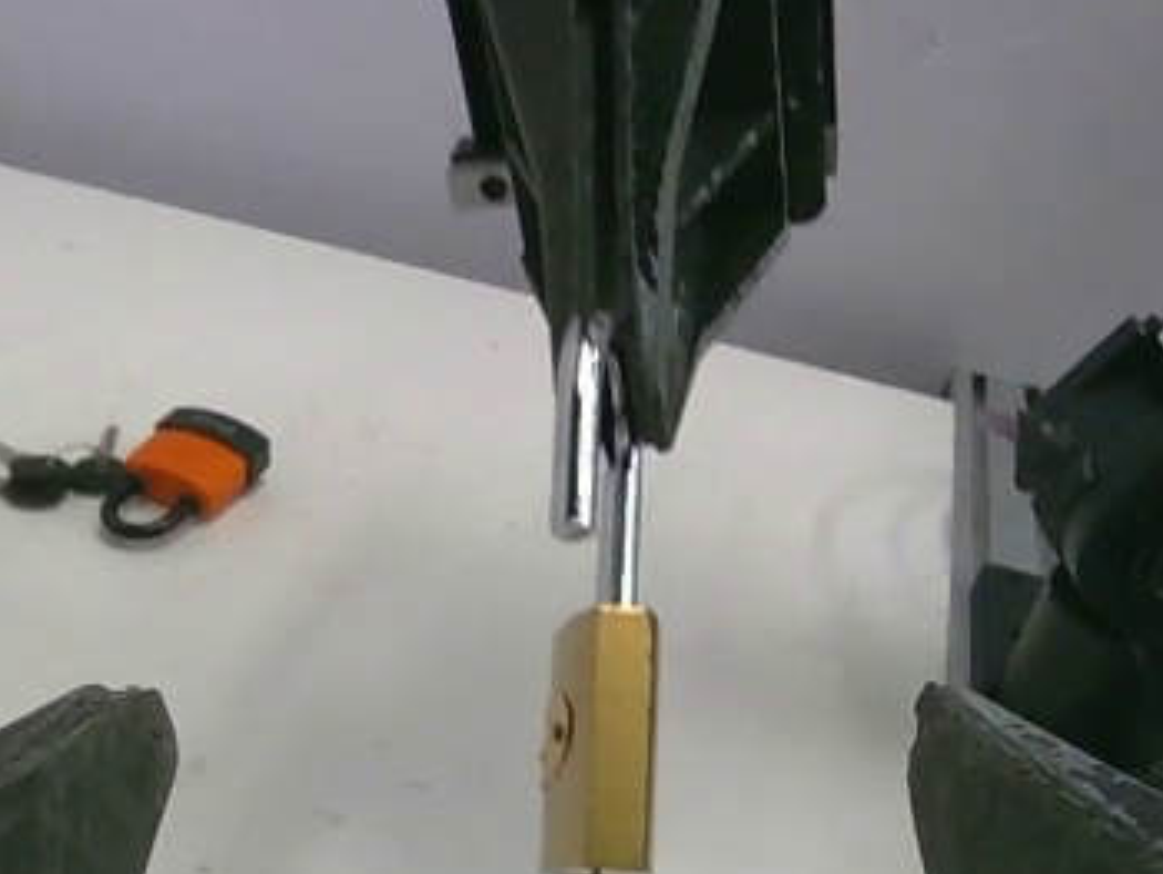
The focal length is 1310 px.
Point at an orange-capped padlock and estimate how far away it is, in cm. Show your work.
Location: (204, 456)
Edge pixels: (143, 442), (214, 513)
Size in the image = sqrt((214 - 143)^2 + (513 - 442)^2) = 100 px
Physical size: about 4.1 cm
Distance from the camera = focal length * physical size / size in the image = 1310 * 4.1 / 100 = 53.7 cm
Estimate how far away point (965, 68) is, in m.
0.651
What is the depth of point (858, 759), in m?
0.455
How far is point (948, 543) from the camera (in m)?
0.576
